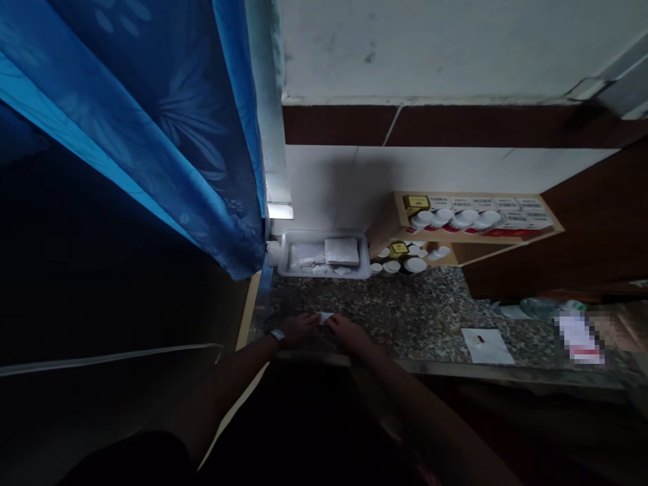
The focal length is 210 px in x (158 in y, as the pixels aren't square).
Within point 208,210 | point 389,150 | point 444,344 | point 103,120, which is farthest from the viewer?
point 444,344

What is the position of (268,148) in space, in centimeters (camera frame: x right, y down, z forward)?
(-12.1, -26.9, 44.4)

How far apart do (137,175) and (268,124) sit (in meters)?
0.264

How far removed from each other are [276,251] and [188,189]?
36.1cm

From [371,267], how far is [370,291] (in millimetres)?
105

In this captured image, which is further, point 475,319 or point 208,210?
point 475,319

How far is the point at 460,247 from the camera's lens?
742mm

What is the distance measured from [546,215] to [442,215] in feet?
0.645

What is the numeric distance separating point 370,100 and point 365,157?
4.39 inches

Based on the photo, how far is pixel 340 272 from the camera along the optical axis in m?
0.680

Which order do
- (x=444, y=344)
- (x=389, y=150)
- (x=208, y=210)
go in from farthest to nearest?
(x=444, y=344)
(x=208, y=210)
(x=389, y=150)

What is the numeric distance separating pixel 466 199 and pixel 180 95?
1.730 ft

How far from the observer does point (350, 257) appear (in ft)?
2.217

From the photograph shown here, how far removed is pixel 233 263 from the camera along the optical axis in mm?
720

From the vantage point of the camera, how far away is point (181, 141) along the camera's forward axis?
214 mm

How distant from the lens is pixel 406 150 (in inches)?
15.15

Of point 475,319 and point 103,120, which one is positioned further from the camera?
point 475,319

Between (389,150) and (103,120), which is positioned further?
(389,150)

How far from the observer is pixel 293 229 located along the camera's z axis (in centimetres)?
68.0

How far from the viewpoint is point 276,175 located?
1.737 feet

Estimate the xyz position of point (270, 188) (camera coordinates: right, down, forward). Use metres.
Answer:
(-0.155, -0.206, 0.595)

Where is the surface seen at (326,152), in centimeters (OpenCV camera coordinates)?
(0.3, -21.0, 37.6)

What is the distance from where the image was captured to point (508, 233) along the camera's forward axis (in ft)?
1.673
